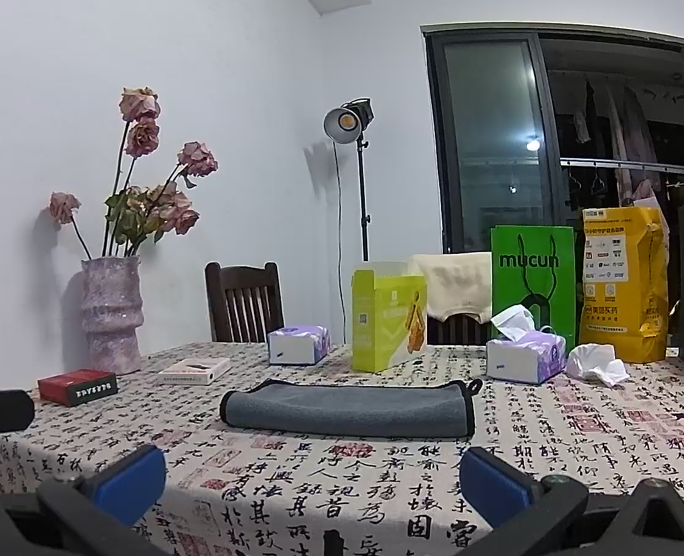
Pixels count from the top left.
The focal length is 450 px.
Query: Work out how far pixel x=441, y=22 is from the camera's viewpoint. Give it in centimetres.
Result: 227.2
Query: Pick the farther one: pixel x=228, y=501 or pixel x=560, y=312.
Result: pixel x=560, y=312
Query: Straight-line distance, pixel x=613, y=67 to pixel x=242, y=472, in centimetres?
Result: 375.7
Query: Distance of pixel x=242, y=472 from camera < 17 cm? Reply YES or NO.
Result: NO.
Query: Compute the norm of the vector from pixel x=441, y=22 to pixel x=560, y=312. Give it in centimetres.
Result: 211.8
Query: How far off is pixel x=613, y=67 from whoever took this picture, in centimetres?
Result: 278.4
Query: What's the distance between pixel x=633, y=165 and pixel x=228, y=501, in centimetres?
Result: 347.2
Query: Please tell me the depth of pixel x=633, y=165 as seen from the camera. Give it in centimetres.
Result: 276.3
